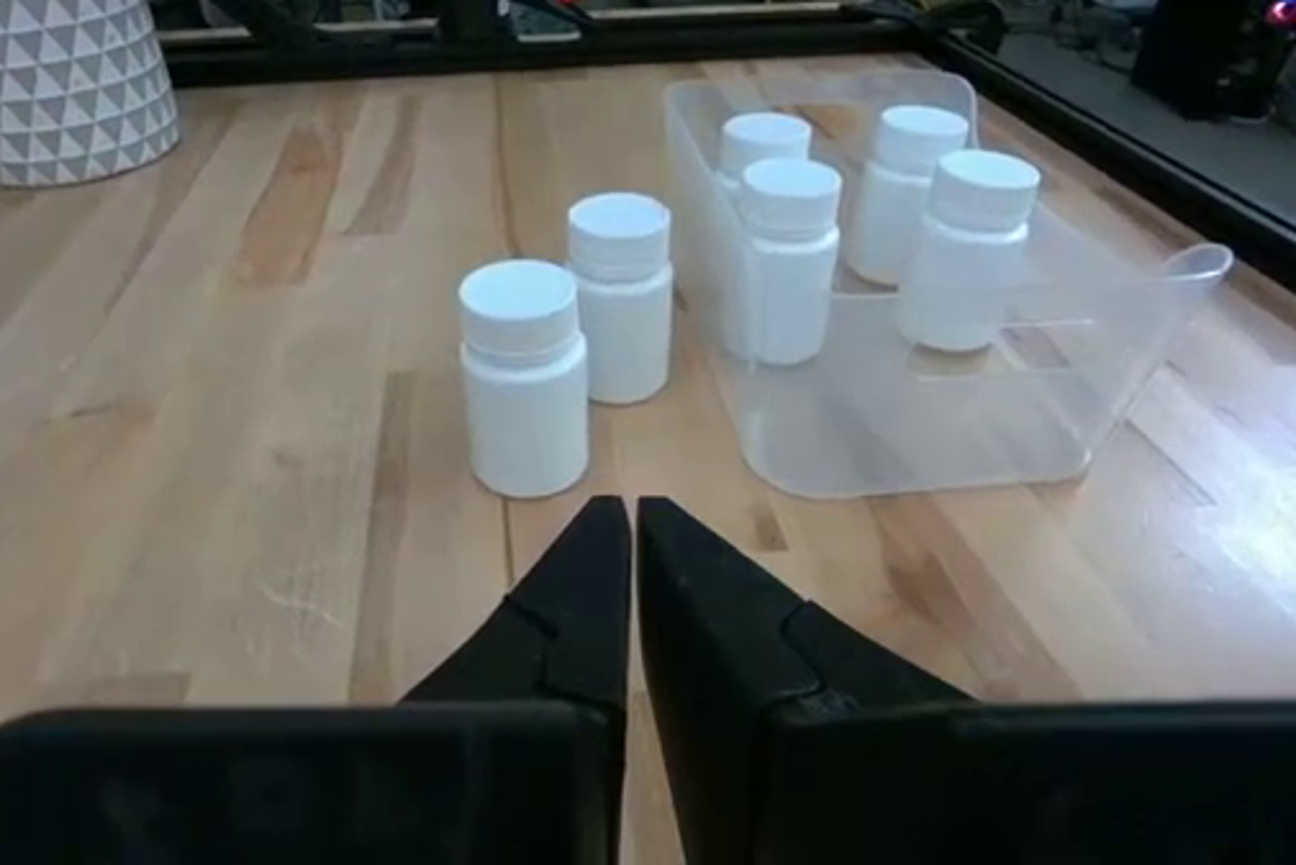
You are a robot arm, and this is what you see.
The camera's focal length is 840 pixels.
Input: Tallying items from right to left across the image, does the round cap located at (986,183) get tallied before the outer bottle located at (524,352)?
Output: Yes.
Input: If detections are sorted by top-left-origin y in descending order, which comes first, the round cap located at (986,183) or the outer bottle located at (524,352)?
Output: The outer bottle.
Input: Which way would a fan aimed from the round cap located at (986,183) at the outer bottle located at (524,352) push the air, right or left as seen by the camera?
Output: Left.
